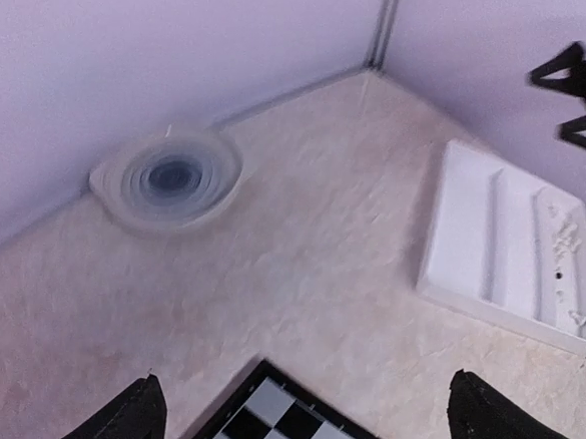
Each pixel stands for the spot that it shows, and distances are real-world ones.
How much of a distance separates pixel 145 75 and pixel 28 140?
17.4 centimetres

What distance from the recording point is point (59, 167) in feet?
1.314

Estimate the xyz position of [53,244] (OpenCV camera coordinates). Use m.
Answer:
(-0.295, 0.029, 0.367)

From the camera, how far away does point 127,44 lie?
0.363 m

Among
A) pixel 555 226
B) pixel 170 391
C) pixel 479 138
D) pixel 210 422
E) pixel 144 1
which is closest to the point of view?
pixel 210 422

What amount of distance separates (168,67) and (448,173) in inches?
17.12

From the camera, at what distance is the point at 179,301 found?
0.345 m

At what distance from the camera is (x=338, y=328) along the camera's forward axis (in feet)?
1.125

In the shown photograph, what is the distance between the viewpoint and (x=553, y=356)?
329 millimetres

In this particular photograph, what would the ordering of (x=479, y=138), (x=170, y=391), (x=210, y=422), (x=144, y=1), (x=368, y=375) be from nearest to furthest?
(x=210, y=422), (x=170, y=391), (x=368, y=375), (x=144, y=1), (x=479, y=138)

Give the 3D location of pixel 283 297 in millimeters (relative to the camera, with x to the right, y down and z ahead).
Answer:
(-9, 80, 359)

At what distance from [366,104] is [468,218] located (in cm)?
27.7

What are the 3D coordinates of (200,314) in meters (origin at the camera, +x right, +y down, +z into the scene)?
(-0.093, 0.095, 0.339)

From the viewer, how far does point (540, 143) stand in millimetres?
540

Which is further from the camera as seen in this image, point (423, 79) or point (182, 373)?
point (423, 79)

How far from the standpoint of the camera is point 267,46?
1.713 ft

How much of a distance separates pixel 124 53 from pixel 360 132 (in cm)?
36.5

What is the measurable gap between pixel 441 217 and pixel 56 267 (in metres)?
0.489

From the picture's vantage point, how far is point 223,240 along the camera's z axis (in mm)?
396

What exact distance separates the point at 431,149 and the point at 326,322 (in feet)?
1.143

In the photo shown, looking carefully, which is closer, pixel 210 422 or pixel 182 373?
pixel 210 422

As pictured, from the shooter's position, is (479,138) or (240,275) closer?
(240,275)

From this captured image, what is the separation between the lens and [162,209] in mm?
401
